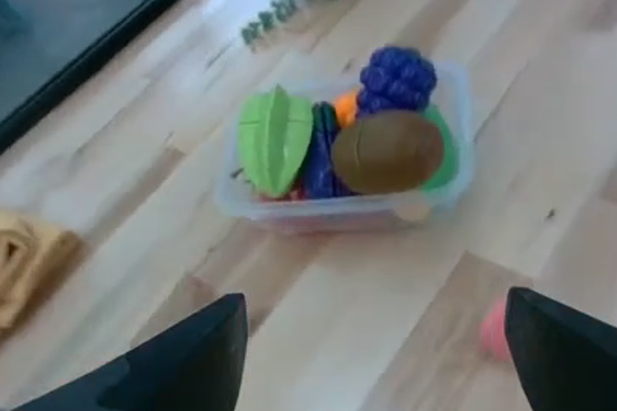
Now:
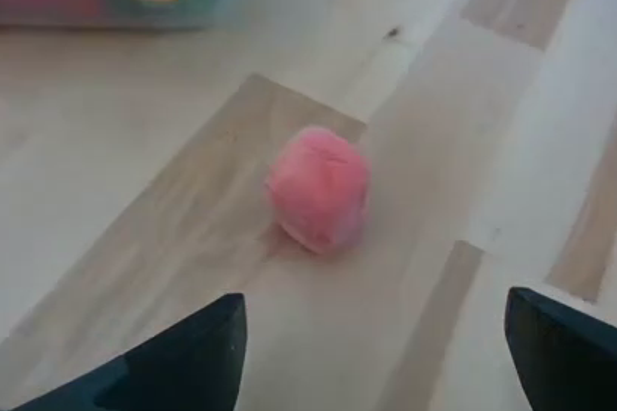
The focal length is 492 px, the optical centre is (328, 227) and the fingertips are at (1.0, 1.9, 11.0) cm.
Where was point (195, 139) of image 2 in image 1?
[437, 296]
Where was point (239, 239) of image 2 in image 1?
[464, 356]
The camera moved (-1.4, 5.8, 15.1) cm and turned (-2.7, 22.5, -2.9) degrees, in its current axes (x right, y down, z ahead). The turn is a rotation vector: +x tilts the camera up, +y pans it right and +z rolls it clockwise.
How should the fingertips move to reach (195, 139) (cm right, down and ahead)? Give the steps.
Match in image 1: (437, 296)
Lens distortion: small
Corrected for the turn = (437, 296) rotated by (2.7, -22.5, 2.9) degrees = (238, 272)
Parallax in y = 272 − 139 = 133 px
Pixels from centre = 272 − 227 = 45 px
Depth = (focal length × move down − pixels from centre × move ahead) / parallax = (492 × 5.8 − 45 × 15.1) / 133 = (2853.6 − 679.5) / 133 = 2174.1 / 133 = 16.3 cm
Right of the camera = (x − centre x) × depth / focal length = (195 − 328) × 16.3 / 492 = -4.4 cm
Down from the camera = (y − centre y) × depth / focal length = (139 − 227) × 16.3 / 492 = -2.9 cm
From the fingertips = (right, down, depth) − fingertips = (-4.4, -2.9, 16.3) − (1.0, 1.9, 11.0) = (-5.4, -4.8, 5.3) cm
Between the fingers? no
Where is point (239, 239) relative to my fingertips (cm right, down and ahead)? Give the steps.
Match in image 1: (464, 356)
Lens distortion: small
Corrected for the turn = (464, 356) rotated by (2.7, -22.5, 2.9) degrees = (261, 330)
Parallax in y = 330 − 239 = 91 px
Pixels from centre = 330 − 227 = 103 px
Depth = (focal length × move down − pixels from centre × move ahead) / parallax = (492 × 5.8 − 103 × 15.1) / 91 = (2853.6 − 1555.3) / 91 = 1298.3 / 91 = 14.3 cm
Right of the camera = (x − centre x) × depth / focal length = (239 − 328) × 14.3 / 492 = -2.6 cm
Down from the camera = (y − centre y) × depth / focal length = (239 − 227) × 14.3 / 492 = 0.3 cm
From the fingertips = (right, down, depth) − fingertips = (-2.6, 0.3, 14.3) − (1.0, 1.9, 11.0) = (-3.6, -1.6, 3.3) cm
Between the fingers? no
